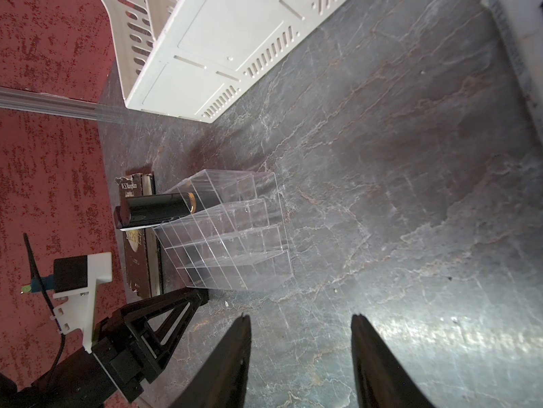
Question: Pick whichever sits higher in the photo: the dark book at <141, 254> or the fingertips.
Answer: The dark book at <141, 254>

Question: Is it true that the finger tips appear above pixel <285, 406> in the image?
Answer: Yes

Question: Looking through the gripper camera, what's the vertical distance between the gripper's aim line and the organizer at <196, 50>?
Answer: Up 4.1 in

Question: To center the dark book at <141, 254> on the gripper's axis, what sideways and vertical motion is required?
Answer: Left 11.3 in / down 7.1 in

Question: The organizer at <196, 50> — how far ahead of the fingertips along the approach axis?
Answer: 5.4 in

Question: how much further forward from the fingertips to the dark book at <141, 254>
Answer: 10.5 in

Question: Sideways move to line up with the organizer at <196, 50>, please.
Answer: Left 3.0 in

